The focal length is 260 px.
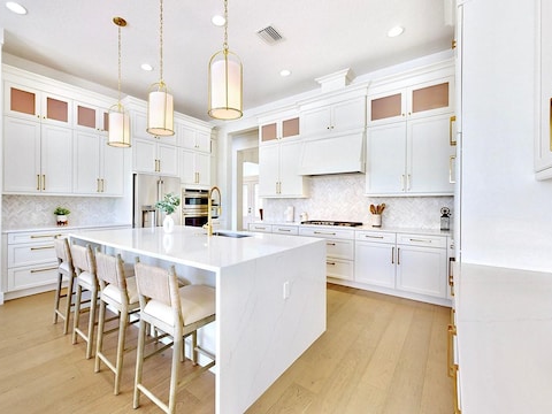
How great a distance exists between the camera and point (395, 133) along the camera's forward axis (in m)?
3.74

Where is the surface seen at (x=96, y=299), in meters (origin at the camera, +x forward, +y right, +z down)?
(1.95, -1.45, 0.74)

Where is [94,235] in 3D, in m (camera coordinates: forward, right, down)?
(2.27, -1.70, 0.26)

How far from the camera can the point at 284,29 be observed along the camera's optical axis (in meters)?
3.01

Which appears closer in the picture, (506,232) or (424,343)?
(506,232)

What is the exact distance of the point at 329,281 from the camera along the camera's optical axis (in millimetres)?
4117

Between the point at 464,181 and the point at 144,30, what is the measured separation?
3.39 m

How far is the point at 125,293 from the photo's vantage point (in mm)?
1635

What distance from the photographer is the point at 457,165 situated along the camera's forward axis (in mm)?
1799

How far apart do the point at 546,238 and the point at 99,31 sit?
419 cm

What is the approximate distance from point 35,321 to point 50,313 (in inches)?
8.4

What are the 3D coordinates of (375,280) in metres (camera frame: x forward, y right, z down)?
(3.65, 1.27, 0.97)

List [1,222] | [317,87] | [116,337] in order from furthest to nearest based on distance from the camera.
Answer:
[317,87], [1,222], [116,337]

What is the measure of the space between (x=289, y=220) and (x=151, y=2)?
11.9ft

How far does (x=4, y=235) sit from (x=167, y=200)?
229 centimetres

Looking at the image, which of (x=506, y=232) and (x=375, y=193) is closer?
(x=506, y=232)

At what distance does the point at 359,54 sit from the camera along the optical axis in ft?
12.0

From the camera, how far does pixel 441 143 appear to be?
3.45 metres

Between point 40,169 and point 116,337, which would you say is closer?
point 116,337

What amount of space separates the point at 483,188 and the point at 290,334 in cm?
149

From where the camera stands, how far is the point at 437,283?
10.8 feet

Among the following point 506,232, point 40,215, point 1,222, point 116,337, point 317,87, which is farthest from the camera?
point 317,87

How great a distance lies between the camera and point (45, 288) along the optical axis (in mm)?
3248
